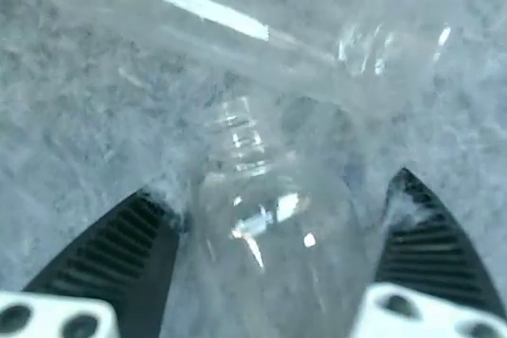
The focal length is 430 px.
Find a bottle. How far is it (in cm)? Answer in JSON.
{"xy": [279, 238], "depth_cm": 12.0}
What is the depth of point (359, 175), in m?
0.126
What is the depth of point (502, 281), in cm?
12.7
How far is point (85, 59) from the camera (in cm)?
12.6
